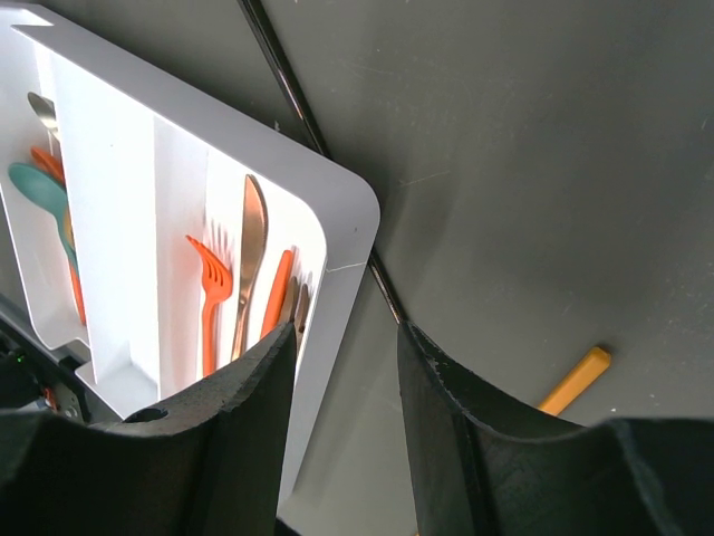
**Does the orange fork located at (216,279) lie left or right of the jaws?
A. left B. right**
A. left

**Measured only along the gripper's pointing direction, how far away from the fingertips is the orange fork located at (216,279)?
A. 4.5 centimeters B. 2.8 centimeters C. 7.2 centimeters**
C. 7.2 centimeters

